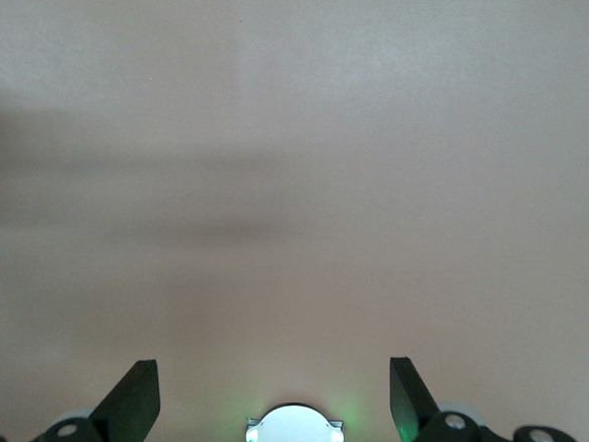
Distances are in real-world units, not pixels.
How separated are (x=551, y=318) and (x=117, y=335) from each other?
78.4cm

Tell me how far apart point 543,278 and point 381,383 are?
1.133 ft

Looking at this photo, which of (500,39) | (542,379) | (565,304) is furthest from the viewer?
(542,379)

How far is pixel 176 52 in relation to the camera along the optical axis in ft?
1.885

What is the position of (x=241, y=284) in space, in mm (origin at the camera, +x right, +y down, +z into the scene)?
(-91, 110, 684)

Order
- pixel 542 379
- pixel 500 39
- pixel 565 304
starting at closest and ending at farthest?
pixel 500 39 < pixel 565 304 < pixel 542 379

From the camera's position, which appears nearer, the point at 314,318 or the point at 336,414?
the point at 314,318

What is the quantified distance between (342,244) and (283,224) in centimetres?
10.4

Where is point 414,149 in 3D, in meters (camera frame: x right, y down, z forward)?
(0.186, -0.111, 0.605)

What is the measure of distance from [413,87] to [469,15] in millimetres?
121

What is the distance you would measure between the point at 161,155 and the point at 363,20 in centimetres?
36.4

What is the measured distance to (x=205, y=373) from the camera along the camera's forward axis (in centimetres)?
74.4

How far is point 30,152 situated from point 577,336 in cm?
98.4

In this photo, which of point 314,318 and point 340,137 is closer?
point 340,137

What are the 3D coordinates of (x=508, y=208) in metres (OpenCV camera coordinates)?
(0.346, -0.020, 0.626)

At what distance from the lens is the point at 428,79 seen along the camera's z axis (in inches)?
22.56

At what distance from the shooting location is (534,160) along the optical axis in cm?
60.2

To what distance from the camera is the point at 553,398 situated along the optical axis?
0.735 metres

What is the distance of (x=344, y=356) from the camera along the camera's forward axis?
722mm

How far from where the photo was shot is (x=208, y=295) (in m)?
0.692

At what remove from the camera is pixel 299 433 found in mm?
706

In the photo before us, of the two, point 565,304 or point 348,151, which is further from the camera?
point 565,304

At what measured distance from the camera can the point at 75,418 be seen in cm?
11.1
